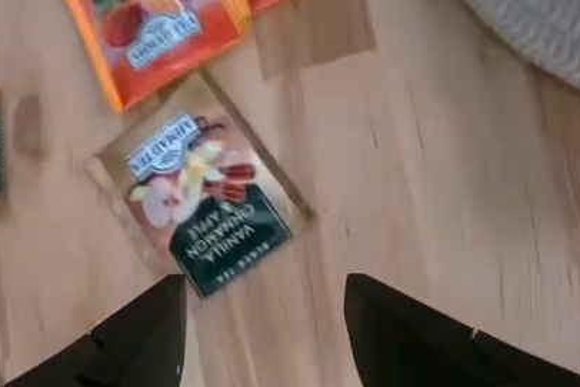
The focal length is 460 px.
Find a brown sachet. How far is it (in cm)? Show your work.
Location: (210, 206)
Endpoints: (143, 121), (252, 265)
Size in the image = sqrt((252 - 143)^2 + (265 - 121)^2) = 181 px
Actual size: about 7.5 cm
Depth = focal length * actual size / size in the image = 460 * 7.5 / 181 = 19.1 cm
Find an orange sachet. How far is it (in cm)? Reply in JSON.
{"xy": [159, 10], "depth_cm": 19.0}
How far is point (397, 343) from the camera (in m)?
0.079
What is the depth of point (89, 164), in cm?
19.9
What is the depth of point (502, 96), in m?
0.156
